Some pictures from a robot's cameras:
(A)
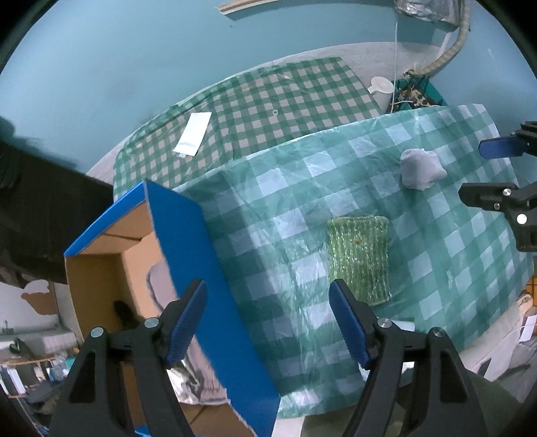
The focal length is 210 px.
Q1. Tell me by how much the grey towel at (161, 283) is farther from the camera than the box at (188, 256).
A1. about 5.9 centimeters

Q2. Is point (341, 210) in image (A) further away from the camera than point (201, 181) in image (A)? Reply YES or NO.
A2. NO

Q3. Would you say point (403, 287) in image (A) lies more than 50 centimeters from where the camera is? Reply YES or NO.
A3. NO

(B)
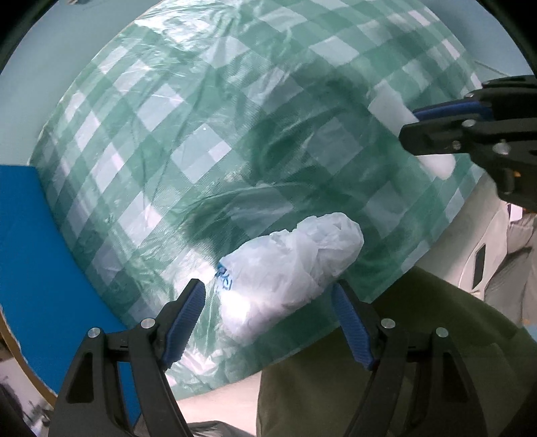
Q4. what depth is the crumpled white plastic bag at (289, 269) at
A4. about 10.8 centimeters

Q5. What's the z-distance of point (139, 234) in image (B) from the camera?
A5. about 14.0 centimeters

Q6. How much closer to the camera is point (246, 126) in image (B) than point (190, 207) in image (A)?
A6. 11.8 centimeters

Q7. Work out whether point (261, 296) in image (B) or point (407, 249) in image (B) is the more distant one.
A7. point (407, 249) in image (B)

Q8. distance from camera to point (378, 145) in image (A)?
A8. about 24.2 centimeters

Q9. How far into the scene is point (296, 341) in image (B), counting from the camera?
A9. about 15.0 centimeters

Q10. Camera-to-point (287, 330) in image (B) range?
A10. about 14.9 centimeters

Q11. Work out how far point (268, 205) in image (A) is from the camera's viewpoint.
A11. about 26.3 centimeters

